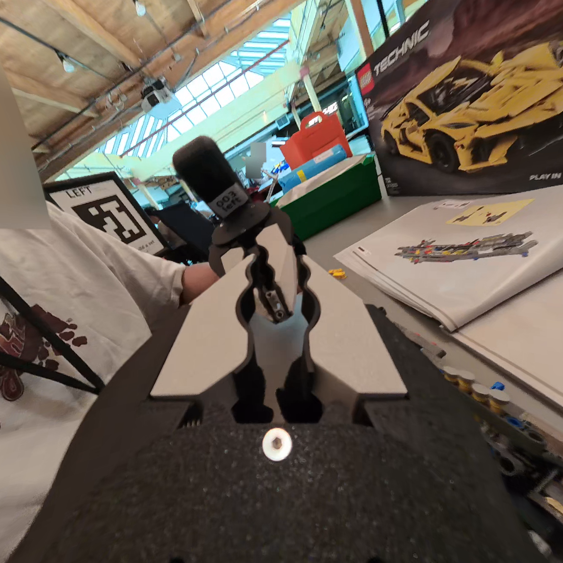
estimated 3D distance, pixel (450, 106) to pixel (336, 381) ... 45.0 centimeters
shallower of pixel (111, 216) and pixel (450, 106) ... Pixel (450, 106)
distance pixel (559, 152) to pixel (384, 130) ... 27.7 centimeters
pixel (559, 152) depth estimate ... 26.4 centimeters
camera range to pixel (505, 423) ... 11.7 centimeters
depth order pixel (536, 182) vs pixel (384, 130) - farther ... Pixel (384, 130)
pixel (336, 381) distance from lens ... 6.6 centimeters
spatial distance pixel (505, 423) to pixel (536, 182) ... 33.8 centimeters
